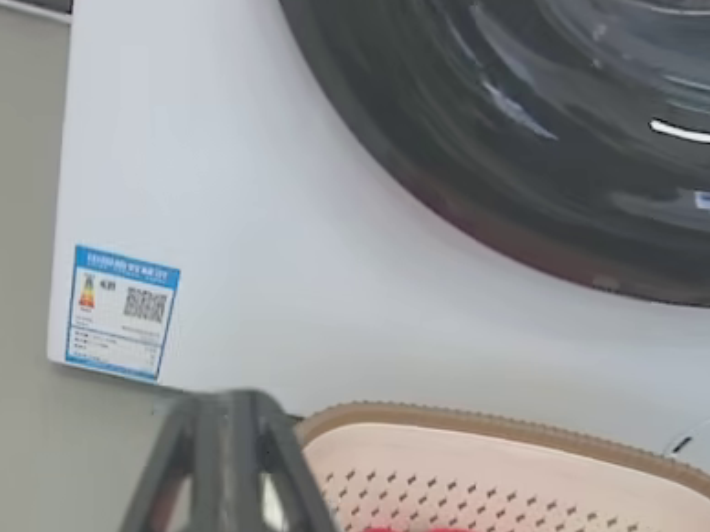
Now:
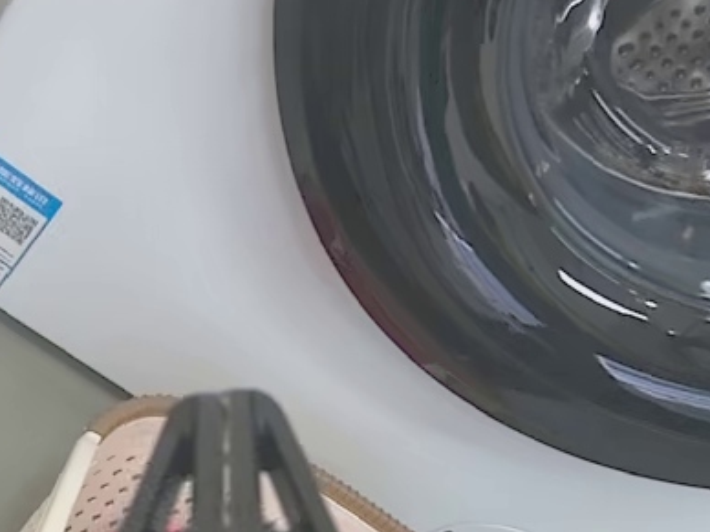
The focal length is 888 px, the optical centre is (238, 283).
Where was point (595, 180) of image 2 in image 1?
[670, 26]
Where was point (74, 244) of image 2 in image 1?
[209, 301]
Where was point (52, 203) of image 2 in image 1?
[171, 274]
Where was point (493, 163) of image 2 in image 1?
[561, 60]
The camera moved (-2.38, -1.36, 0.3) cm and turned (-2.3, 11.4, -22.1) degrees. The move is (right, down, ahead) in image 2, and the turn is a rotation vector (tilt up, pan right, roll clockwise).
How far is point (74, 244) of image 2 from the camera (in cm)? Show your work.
Same point in image 1: (209, 301)
Lens distortion: small
With the camera's turn undone = (209, 301) rotated by (2.3, -11.4, 22.1) degrees = (35, 219)
Parallax in x = 35 - 74 = -39 px
Pixels from centre = 35 - 238 = -203 px
Depth = (focal length * move right - pixels from centre * move ahead) / parallax = (888 * (-2.38) - (-203) * 0.3) / (-39) = (-2113.44 - (-60.9)) / (-39) = -2052.54 / (-39) = 52.6 cm
